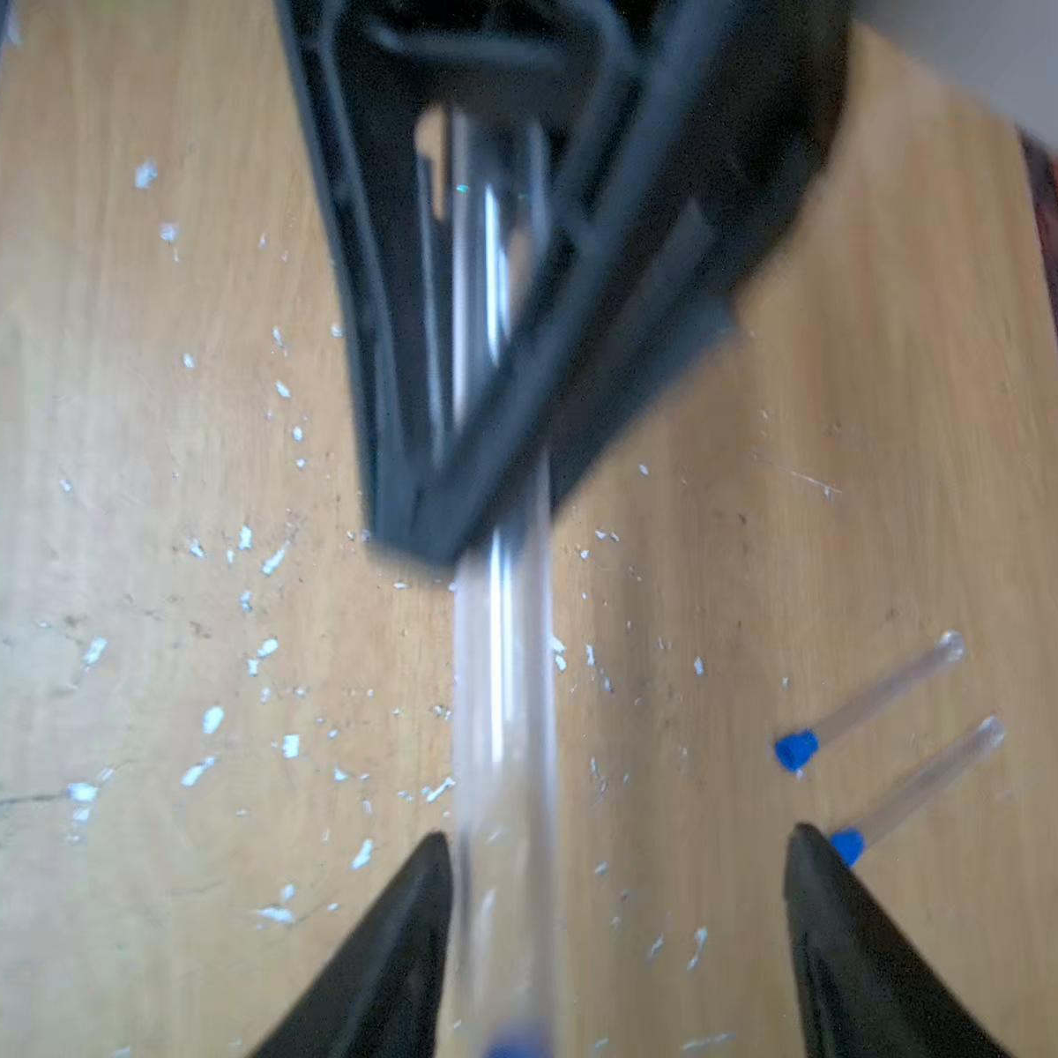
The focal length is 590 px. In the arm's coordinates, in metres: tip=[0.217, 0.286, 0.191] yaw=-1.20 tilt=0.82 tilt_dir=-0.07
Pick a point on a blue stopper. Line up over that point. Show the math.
Blue stopper: pixel (798, 747)
Where the gripper would land: (431, 755)
Gap right in the picture ≈ 0.190 m
Gap up in the picture ≈ 0.000 m
Picture right, in the arm's axes = (cos(yaw), sin(yaw)) = (cos(-1.20), sin(-1.20)) = (0.362, -0.932)
Picture up, in the arm's axes = (-sin(yaw), cos(yaw)) = (0.932, 0.362)
Move = gap right × picture right + gap up × picture up = 0.190 × (0.362, -0.932) + 0.000 × (0.932, 0.362) = (0.069, -0.177) m
New position = tip + move = (0.217, 0.286) + (0.069, -0.177) = (0.286, 0.109) m
Distance to move = √(0.069² + (-0.177)²) = 0.190 m
Lined up before moving (within 0.02 m)? 0.190 ≥ 0.02, so no
